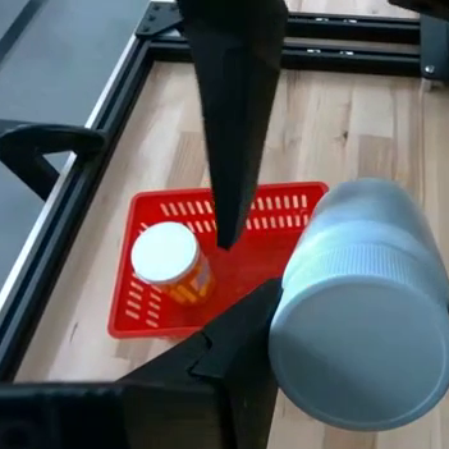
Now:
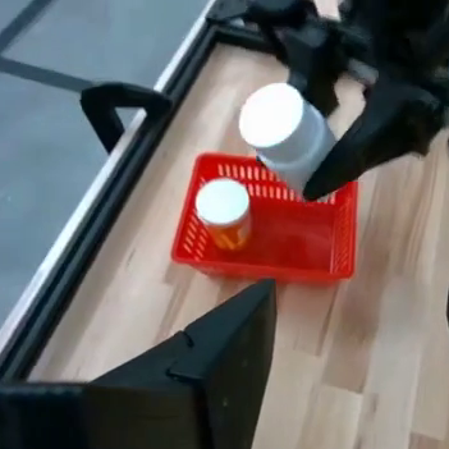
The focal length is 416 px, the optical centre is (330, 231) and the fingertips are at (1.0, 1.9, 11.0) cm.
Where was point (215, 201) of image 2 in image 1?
[154, 251]
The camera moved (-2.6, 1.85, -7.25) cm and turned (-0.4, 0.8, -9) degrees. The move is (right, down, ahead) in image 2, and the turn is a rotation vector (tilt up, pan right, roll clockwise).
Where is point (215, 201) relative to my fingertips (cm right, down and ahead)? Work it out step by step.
Same point in image 1: (154, 251)
Lens distortion: small
Corrected for the turn = (154, 251) rotated by (0.4, -0.8, 9) degrees = (146, 220)
Disparity in x = 146 - 215 = -69 px
Pixels from centre = 146 - 330 = -184 px
Depth = (focal length × move right - pixels from centre × move ahead) / disparity = (416 × (-2.6) - (-184) × (-7.25)) / (-69) = (-1081.6 - 1334) / (-69) = -2415.6 / (-69) = 35.0 cm
Right of the camera = (x - centre x) × depth / focal length = (215 - 330) × 35.0 / 416 = -9.7 cm
Down from the camera = (y - centre y) × depth / focal length = (201 - 231) × 35.0 / 416 = -2.5 cm
From the fingertips = (right, down, depth) - fingertips = (-9.7, -2.5, 35.0) - (1.0, 1.9, 11.0) = (-10.7, -4.4, 24.0) cm
Between the fingers? no
